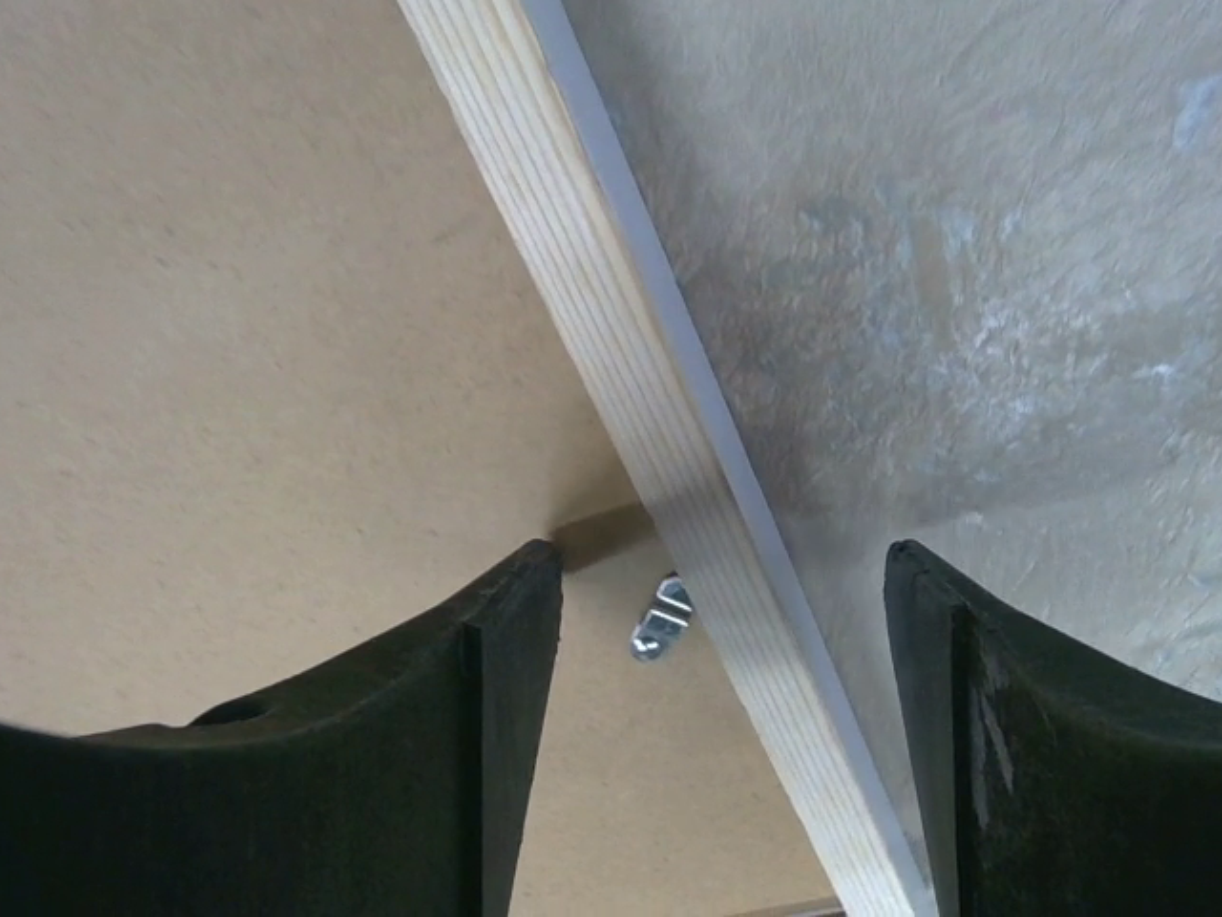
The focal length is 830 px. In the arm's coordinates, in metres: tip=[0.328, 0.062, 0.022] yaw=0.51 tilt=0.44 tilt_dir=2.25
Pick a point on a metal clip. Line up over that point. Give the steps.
Metal clip: at (667, 616)
Where the gripper would land: (722, 557)
Gap right in the image: about -0.012 m
Gap up in the image: about -0.016 m
Image right, in the arm's axes = (cos(yaw), sin(yaw)) = (cos(0.51), sin(0.51)) = (0.873, 0.488)
Image up, in the arm's axes = (-sin(yaw), cos(yaw)) = (-0.488, 0.873)
Move = gap right * image right + gap up * image up = -0.012 * (0.873, 0.488) + (-0.016) * (-0.488, 0.873) = (-0.003, -0.020) m
Target = tip + move = (0.328, 0.062) + (-0.003, -0.020) = (0.325, 0.042) m
Distance to move = sqrt((-0.003)^2 + (-0.020)^2) = 0.02022 m
Lined up before moving (within 0.02 m)? 0.02022 >= 0.02, so no
